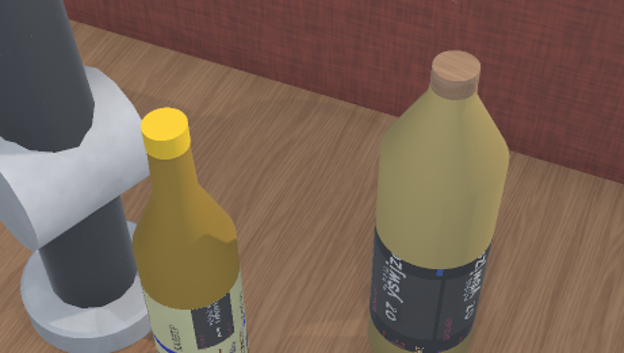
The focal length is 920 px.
- Give the depth of the spot at pixel (69, 267) relative to the camera. In mm, please. No need to be exact. Format: JSON
- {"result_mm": 755}
- What's the range from the camera to the spot at pixel (87, 325)? In mm, please. No need to be exact. Format: JSON
- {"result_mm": 788}
- Give me the depth of the spot at pixel (447, 248). In mm, please. No need to be exact. Format: JSON
- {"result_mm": 661}
- Looking at this photo, what's the depth of the spot at pixel (129, 299)? In mm, please. No need to be exact. Format: JSON
- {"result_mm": 806}
- Is the spot at pixel (114, 268) at a shallower depth than the spot at pixel (333, 66)? Format: JSON
- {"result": true}
